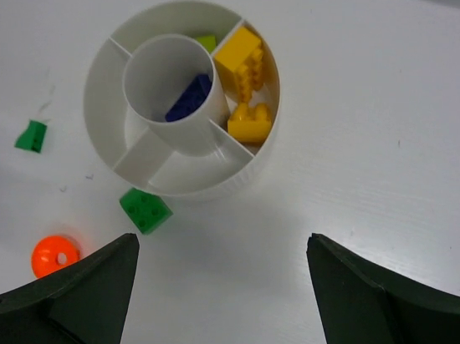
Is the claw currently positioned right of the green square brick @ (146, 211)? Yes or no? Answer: yes
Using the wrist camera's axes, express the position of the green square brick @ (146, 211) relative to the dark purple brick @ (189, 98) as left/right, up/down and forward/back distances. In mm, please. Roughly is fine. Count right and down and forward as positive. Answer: [-45, 94, 42]
